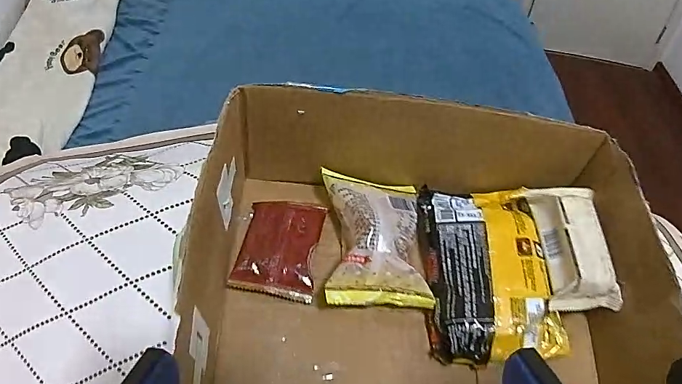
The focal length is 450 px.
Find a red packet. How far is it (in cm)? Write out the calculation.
Location: (278, 250)
Edges: (243, 238), (313, 255)
Span in the image = sqrt((313 - 243)^2 + (255 - 238)^2) = 72 px
True span: about 5.6 cm
Distance = focal length * true span / span in the image = 450 * 5.6 / 72 = 35.0 cm
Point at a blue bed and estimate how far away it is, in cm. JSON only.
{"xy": [321, 25], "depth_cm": 101.9}
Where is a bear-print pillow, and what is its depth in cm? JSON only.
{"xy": [45, 54], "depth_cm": 86.0}
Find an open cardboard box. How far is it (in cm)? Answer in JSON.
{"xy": [590, 163], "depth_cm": 35.6}
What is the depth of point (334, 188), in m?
0.35
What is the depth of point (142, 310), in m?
0.31
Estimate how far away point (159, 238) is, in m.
0.34
